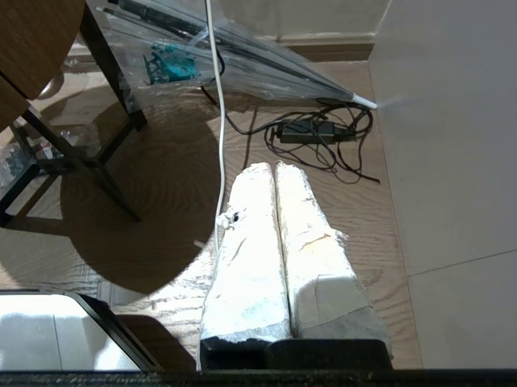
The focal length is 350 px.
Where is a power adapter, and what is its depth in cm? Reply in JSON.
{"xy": [295, 133], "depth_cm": 73.7}
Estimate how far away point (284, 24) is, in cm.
69.3
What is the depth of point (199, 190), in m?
0.747
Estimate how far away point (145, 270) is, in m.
0.668
